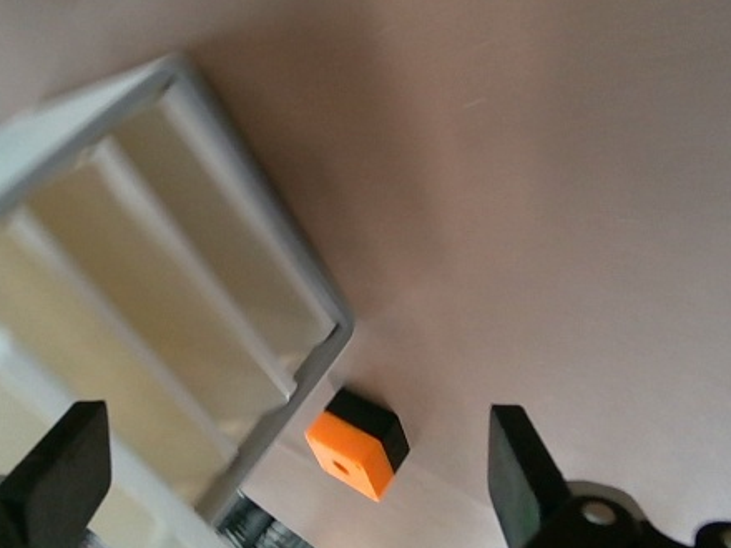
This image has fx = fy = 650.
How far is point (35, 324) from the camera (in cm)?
42.5
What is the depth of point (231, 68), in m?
0.43
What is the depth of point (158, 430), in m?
0.47
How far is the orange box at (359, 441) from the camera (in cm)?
65.7
